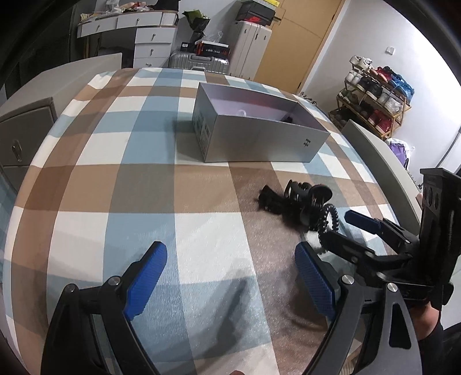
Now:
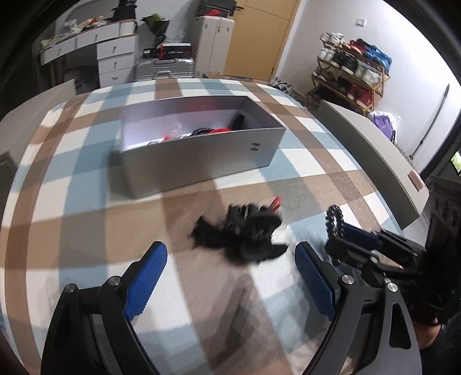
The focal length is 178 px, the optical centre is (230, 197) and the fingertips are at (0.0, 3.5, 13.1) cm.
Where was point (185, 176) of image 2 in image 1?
[251, 153]
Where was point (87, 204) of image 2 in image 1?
[151, 158]
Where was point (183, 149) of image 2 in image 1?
[257, 128]
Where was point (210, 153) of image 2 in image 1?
[272, 139]
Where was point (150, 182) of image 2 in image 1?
[221, 151]
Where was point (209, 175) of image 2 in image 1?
[267, 158]
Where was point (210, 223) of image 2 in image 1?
[274, 191]
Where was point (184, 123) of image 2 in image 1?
[247, 112]
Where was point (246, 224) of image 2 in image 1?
[308, 193]
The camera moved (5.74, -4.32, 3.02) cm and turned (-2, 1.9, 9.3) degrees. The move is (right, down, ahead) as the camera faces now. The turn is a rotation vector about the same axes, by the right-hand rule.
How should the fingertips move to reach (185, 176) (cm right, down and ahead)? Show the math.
In image 1: (251, 153)
Lens distortion: small
Without the rotation = (251, 153) rotated by (2, -1.9, -9.3) degrees = (237, 144)
Shift in x = 237 − 185 = 52 px
Pixels from centre = 237 − 230 = 7 px
Depth = (focal length × move right − pixels from centre × move ahead) ÷ shift = (178 × 5.74 − 7 × 3.02) ÷ 52 = (1021.72 − 21.14) ÷ 52 = 1000.58 ÷ 52 = 19.2 cm
Right of the camera ≈ -5.0 cm
Down from the camera ≈ -2.3 cm
From the fingertips = (right, down, depth) − fingertips = (-5.0, -2.3, 19.2) − (0.0, 3.5, 13.1) = (-5.0, -5.8, 6.1) cm
If I closed now, would that point be between the fingertips? no
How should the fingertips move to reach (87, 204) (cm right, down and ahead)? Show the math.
In image 1: (151, 158)
Lens distortion: too large to triangulate
Depth ≈ 15.0 cm
Right of the camera ≈ -16.0 cm
Down from the camera ≈ 0.9 cm
From the fingertips = (right, down, depth) − fingertips = (-16.0, 0.9, 15.0) − (0.0, 3.5, 13.1) = (-16.0, -2.6, 1.9) cm
If I closed now, would that point be between the fingertips? no
